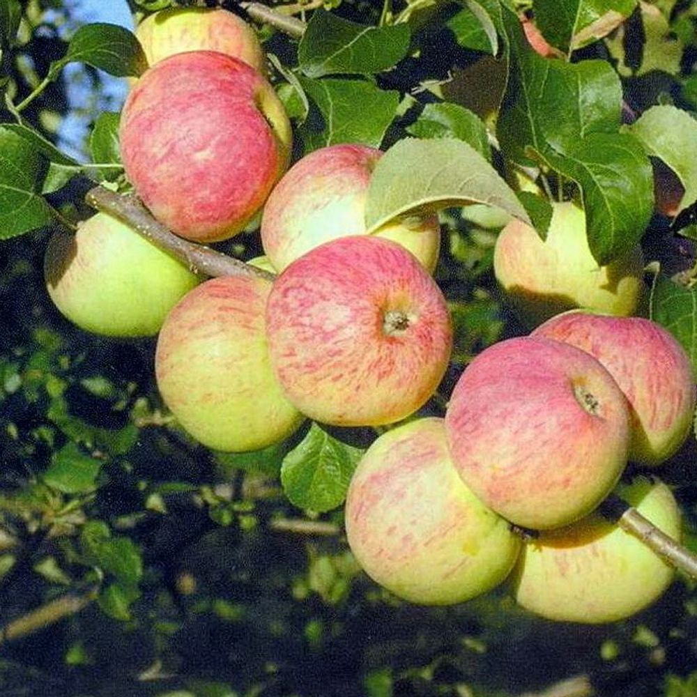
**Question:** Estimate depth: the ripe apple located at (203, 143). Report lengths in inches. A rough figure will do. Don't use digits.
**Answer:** twenty-six inches

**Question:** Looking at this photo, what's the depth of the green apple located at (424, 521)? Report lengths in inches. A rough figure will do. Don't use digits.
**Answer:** twenty-five inches

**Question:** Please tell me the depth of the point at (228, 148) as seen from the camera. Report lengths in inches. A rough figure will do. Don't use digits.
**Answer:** twenty-six inches

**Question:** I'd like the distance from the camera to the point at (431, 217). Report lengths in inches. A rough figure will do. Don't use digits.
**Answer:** twenty-six inches

